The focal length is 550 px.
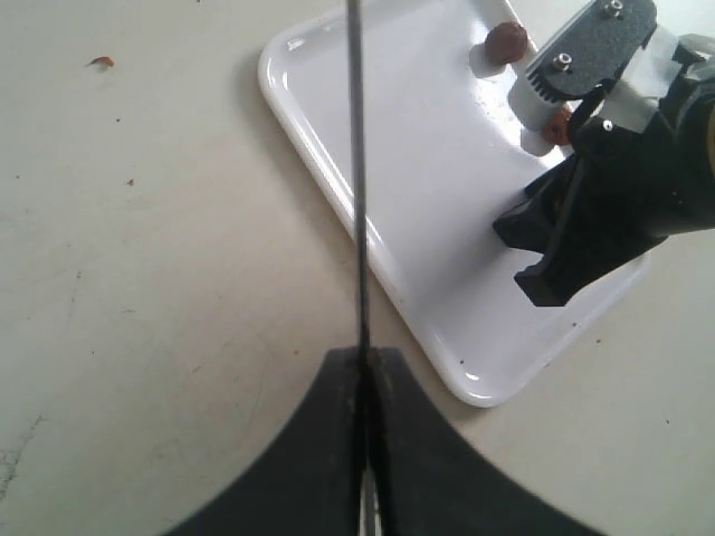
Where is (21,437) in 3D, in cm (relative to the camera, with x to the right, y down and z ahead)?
(-15.5, 9.0, 25.8)

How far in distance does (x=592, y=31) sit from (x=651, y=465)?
0.300 m

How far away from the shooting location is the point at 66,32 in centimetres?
29.4

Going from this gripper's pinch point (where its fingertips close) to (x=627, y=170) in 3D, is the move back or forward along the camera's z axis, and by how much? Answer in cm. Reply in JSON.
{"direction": "forward", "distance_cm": 9.8}

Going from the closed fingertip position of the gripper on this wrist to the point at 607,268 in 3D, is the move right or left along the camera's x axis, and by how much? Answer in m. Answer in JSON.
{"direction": "right", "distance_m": 0.108}

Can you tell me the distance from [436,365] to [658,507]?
7.54 inches

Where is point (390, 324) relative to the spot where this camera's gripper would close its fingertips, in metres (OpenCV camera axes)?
(0.019, 0.017, 0.208)

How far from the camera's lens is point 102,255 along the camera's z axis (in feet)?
0.925

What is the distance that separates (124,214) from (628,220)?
241 millimetres

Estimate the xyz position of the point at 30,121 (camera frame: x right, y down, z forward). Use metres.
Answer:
(-0.164, -0.062, 0.281)

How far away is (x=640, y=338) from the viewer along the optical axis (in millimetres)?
389

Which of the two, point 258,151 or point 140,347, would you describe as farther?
point 258,151

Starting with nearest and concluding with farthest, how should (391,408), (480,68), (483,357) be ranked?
(391,408), (483,357), (480,68)

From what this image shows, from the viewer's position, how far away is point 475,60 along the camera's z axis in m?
0.379

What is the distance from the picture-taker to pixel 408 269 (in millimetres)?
336

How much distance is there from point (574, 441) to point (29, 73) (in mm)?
383

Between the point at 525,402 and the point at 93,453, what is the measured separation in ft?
0.813

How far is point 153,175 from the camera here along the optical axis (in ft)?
0.975

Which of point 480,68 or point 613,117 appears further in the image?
point 480,68

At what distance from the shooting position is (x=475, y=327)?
345 mm

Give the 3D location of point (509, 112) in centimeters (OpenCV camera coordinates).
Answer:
(10.7, -9.0, 38.2)

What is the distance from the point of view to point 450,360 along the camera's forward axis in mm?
334

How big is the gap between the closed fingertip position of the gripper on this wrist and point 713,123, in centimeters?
15.8

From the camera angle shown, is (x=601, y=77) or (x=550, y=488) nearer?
(x=601, y=77)

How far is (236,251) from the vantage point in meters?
0.305

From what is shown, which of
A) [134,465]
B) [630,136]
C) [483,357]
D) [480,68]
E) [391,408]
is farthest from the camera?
[480,68]

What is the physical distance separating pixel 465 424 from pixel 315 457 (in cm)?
27.9
